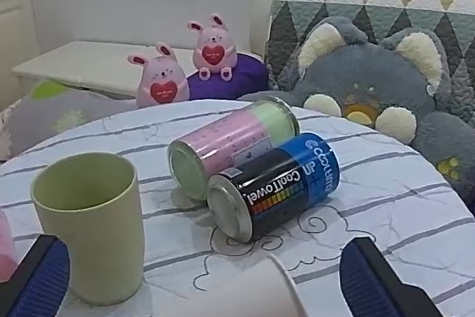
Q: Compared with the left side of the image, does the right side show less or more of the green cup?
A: less
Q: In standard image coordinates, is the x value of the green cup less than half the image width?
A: yes
